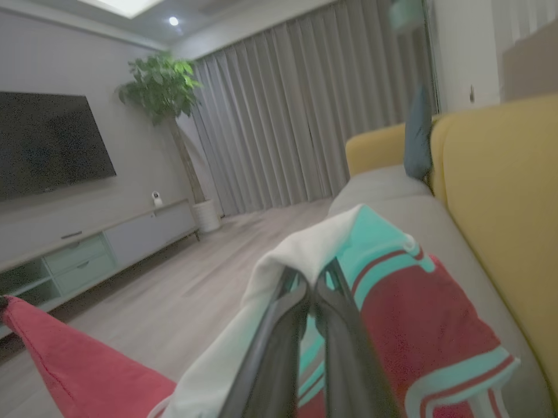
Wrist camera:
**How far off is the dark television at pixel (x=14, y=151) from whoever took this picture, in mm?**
Depth: 2127 millimetres.

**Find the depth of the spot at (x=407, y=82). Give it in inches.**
Maybe 122.4 inches.

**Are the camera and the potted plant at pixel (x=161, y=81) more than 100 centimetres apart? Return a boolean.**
True

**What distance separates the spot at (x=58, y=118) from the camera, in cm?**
247.0 centimetres from the camera.

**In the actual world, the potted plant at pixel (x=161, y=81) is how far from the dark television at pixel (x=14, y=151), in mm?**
That's roughly 1488 millimetres.

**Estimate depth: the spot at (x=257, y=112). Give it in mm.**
About 3750 millimetres.

